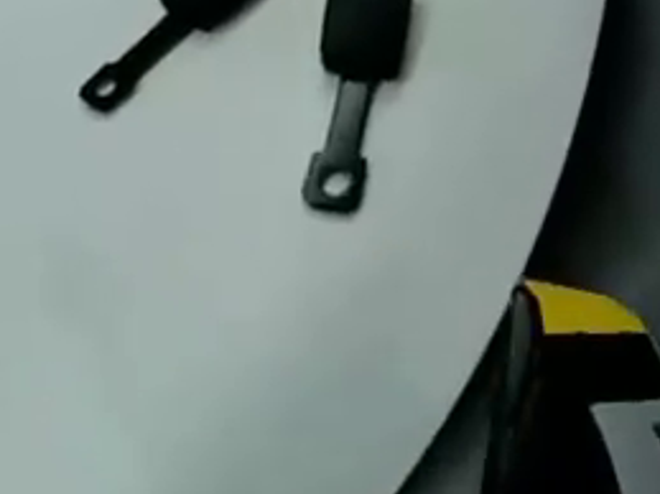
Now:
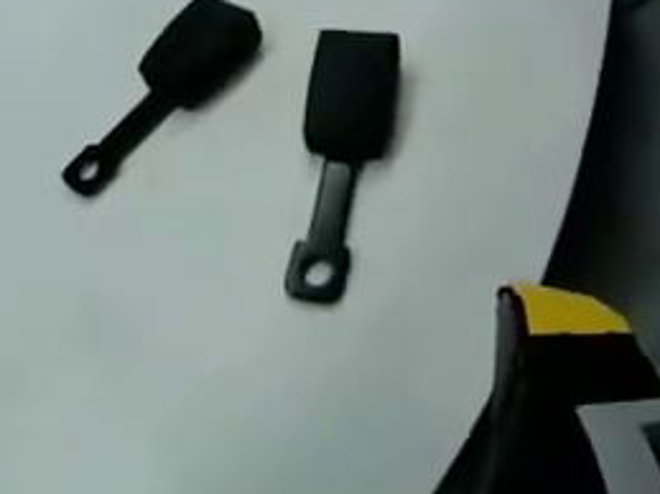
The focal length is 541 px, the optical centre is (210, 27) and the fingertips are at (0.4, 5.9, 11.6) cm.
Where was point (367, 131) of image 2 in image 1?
[382, 50]
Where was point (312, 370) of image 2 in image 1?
[327, 288]
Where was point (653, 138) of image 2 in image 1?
[650, 91]
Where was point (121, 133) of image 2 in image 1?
[138, 52]
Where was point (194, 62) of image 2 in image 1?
out of view
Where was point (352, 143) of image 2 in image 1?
[368, 62]
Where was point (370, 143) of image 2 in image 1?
[385, 63]
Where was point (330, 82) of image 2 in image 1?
[346, 3]
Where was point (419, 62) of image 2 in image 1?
out of view
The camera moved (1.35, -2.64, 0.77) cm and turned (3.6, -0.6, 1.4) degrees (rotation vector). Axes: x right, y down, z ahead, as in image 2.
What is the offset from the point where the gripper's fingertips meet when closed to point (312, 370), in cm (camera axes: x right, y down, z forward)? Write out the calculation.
Same point in image 1: (327, 288)
Lens distortion: too large to triangulate
Depth by eye ≈ 20.4 cm
Right of the camera ≈ 4.5 cm
Down from the camera ≈ 15.3 cm
Offset = (right, down, depth) − fingertips = (4.5, 15.3, 20.4) − (0.4, 5.9, 11.6) = (4.1, 9.4, 8.8) cm
Between the fingers? no
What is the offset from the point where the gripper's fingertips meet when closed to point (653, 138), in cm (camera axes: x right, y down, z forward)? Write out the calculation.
Same point in image 1: (650, 91)
Lens distortion: too large to triangulate
Depth by eye ≈ 21.5 cm
Right of the camera ≈ 23.9 cm
Down from the camera ≈ 6.0 cm
Offset = (right, down, depth) − fingertips = (23.9, 6.0, 21.5) − (0.4, 5.9, 11.6) = (23.5, 0.1, 9.9) cm
Between the fingers? no
